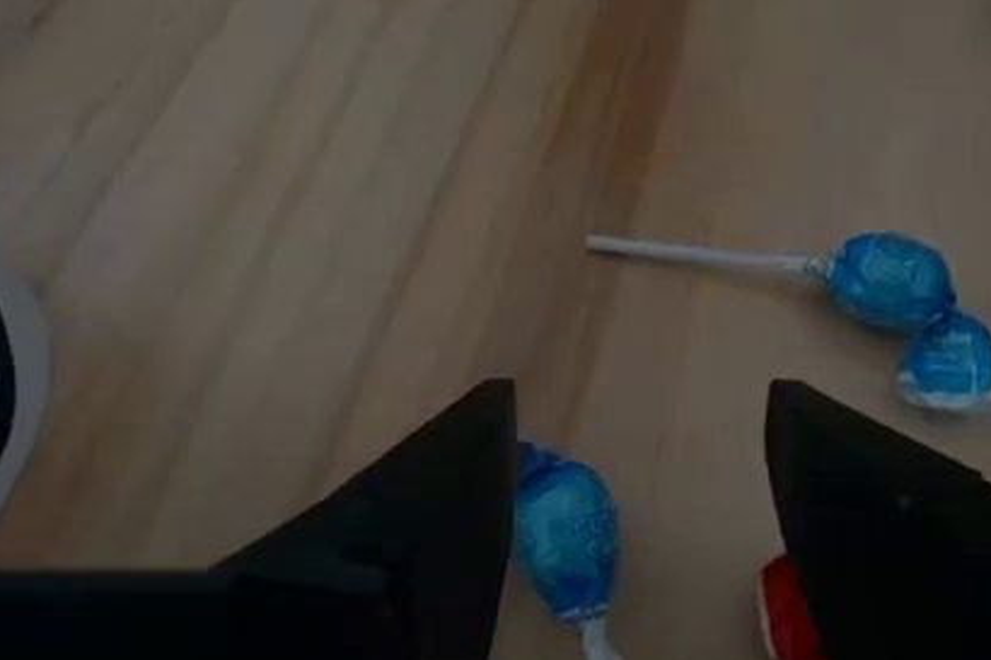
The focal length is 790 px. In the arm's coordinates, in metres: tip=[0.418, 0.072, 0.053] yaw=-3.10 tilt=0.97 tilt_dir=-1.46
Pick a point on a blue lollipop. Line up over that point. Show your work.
Blue lollipop: pixel (564, 533)
Where the gripper would land: (661, 535)
Error right in the image ≈ -0.016 m
Error up in the image ≈ -0.003 m
Image right, in the arm's axes = (cos(yaw), sin(yaw)) = (cos(-3.10), sin(-3.10)) = (-0.999, -0.042)
Image up, in the arm's axes = (-sin(yaw), cos(yaw)) = (0.042, -0.999)
Move = error right × image right + error up × image up = -0.016 × (-0.999, -0.042) + (-0.003) × (0.042, -0.999) = (0.016, 0.004) m
Target = tip + move = (0.418, 0.072) + (0.016, 0.004) = (0.434, 0.076) m
Distance to move = √(0.016² + 0.004²) = 0.016 m
Lined up to begin with (within 0.02 m)? 0.016 < 0.02, so yes
